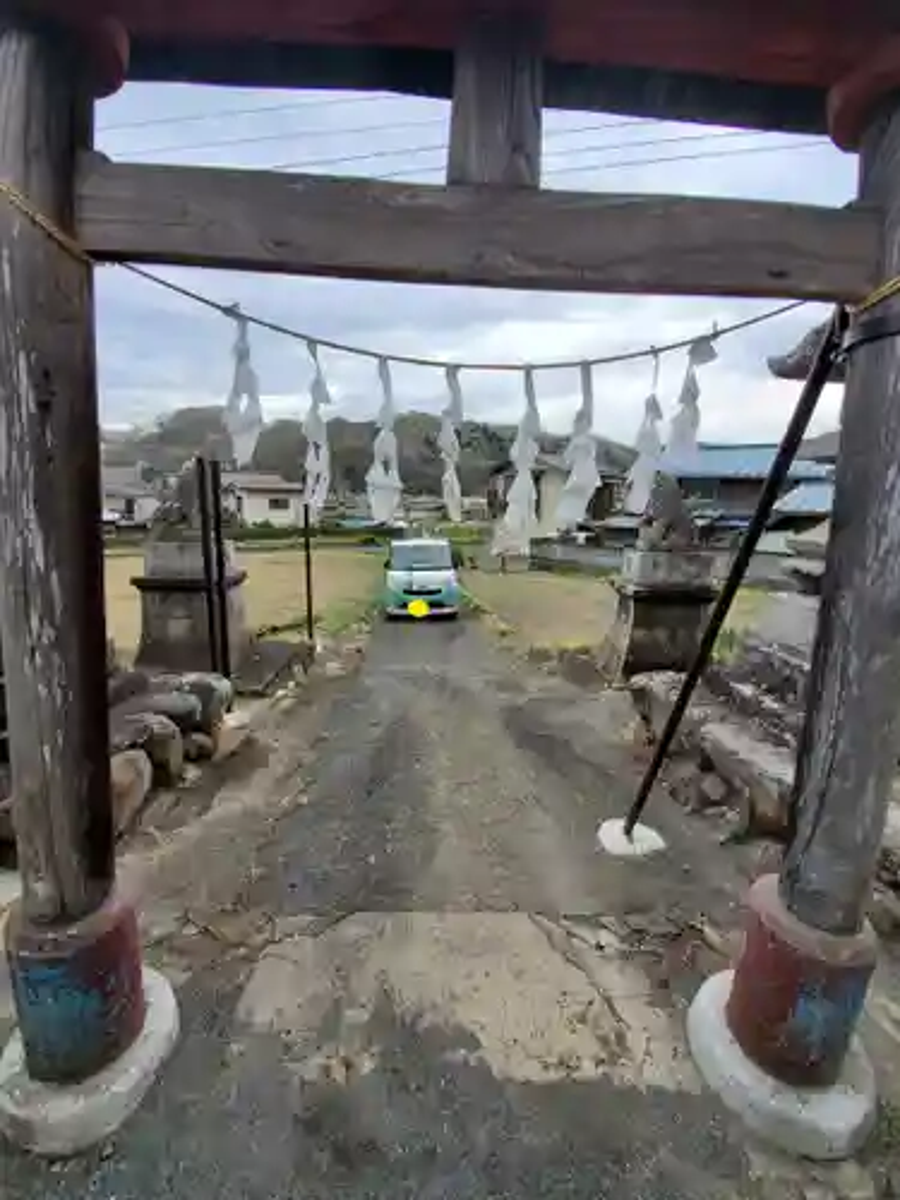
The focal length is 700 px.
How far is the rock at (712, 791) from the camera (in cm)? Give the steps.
Endpoints: (714, 772), (714, 805)
Real size: about 23.5 cm
Size in the image = 805 - 772 = 33 px
Depth = focal length * real size / size in the image = 700 * 23.5 / 33 = 498.5 cm
